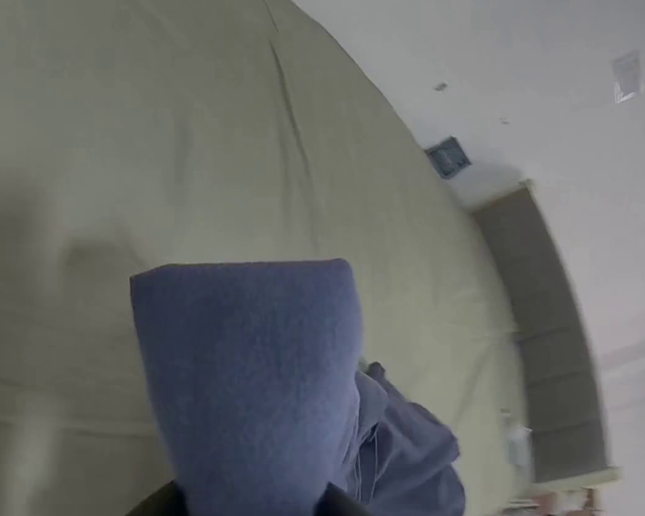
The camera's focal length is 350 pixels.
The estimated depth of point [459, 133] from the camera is 125.7 centimeters.
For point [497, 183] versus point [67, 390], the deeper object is point [497, 183].
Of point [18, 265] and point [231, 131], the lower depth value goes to point [18, 265].
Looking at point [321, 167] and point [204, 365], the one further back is point [321, 167].
